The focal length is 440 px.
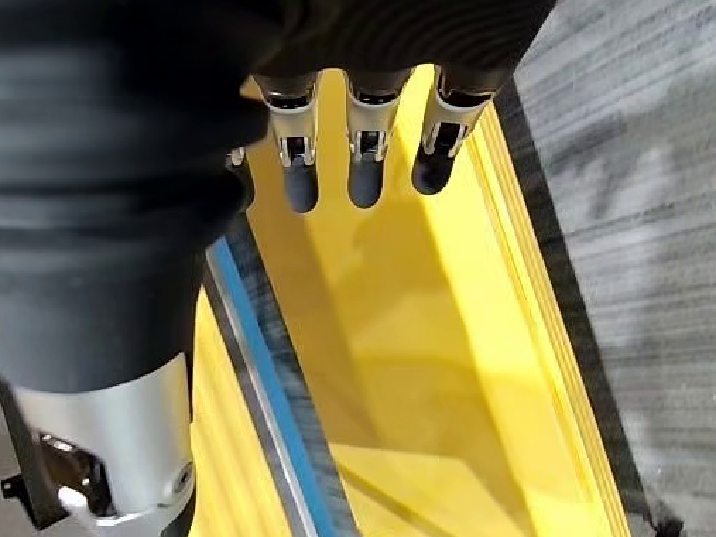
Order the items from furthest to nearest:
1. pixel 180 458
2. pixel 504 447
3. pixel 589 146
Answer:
1. pixel 589 146
2. pixel 504 447
3. pixel 180 458

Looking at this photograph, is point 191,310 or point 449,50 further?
point 449,50

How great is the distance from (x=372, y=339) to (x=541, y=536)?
299mm

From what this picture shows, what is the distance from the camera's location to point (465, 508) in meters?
0.591

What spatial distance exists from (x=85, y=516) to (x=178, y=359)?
0.033 meters

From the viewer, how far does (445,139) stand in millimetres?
146

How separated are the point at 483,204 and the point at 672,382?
14.98 inches

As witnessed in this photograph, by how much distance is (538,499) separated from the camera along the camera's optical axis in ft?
1.650

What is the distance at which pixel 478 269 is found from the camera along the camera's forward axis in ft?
1.567

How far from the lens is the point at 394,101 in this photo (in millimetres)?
144

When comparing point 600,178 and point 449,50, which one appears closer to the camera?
point 449,50

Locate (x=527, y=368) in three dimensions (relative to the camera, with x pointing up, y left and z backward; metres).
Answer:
(-0.102, -0.172, -0.469)

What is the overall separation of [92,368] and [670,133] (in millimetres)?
641

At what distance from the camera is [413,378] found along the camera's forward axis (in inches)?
23.46

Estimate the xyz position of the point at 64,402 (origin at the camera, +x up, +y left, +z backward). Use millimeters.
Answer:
(-18, 41, -59)

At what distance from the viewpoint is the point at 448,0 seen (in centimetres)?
7.3

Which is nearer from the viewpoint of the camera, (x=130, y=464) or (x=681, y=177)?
(x=130, y=464)

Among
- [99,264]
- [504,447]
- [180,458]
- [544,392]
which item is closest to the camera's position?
[99,264]

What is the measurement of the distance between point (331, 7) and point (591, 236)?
2.101 feet

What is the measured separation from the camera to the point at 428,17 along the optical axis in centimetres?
7.7

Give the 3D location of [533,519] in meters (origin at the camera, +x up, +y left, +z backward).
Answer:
(-0.284, -0.197, -0.516)

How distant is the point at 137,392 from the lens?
0.062 meters

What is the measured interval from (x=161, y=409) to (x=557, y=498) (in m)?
0.531
